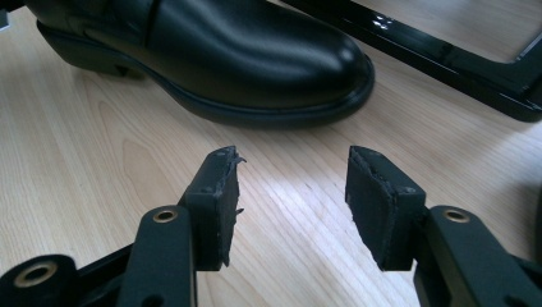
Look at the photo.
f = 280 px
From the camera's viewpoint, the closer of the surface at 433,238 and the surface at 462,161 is the surface at 433,238.
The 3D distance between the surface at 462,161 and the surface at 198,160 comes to 7.1 in.
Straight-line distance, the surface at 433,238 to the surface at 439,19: 10.6 in.
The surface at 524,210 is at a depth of 6.3 in.
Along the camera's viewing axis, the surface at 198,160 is 8.1 in out.
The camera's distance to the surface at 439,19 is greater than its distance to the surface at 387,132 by 2.3 in.
